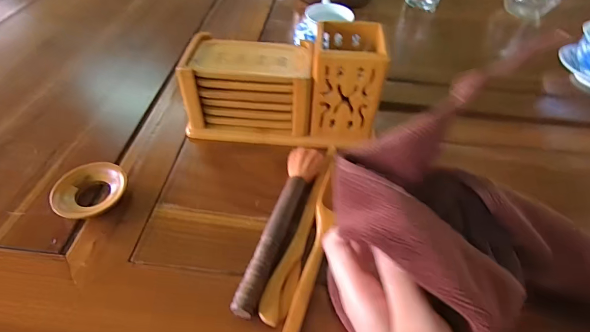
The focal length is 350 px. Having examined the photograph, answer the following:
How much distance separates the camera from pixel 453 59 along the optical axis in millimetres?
622

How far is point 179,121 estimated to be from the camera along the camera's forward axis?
14.95 inches

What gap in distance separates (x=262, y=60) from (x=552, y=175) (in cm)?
29.9

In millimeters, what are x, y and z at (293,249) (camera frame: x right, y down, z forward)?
(-1, 65, 272)

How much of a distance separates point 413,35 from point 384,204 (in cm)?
54.7

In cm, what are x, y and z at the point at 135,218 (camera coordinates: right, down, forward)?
(-13.7, 4.5, 29.7)

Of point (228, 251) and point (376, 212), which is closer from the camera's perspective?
point (376, 212)

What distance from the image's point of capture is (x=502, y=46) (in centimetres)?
64.6

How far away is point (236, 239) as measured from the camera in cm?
28.9

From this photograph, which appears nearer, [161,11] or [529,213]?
[529,213]

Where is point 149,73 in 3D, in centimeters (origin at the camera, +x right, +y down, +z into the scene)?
(-20.7, -13.2, 49.4)

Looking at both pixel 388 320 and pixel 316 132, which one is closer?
pixel 388 320

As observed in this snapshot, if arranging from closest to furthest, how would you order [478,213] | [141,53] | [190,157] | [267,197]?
[478,213] < [267,197] < [190,157] < [141,53]

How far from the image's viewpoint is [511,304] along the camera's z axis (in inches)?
7.60

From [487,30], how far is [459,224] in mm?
546

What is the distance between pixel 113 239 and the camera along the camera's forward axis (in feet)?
0.94

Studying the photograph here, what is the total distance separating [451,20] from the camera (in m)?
0.60

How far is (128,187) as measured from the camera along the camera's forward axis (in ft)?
1.04

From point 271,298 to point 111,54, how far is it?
428mm

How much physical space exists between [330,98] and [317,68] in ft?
0.11

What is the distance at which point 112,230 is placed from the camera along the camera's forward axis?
0.29 meters

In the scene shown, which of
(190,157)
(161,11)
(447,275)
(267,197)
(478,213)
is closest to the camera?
(447,275)

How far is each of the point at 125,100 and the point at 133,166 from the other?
5.93 inches
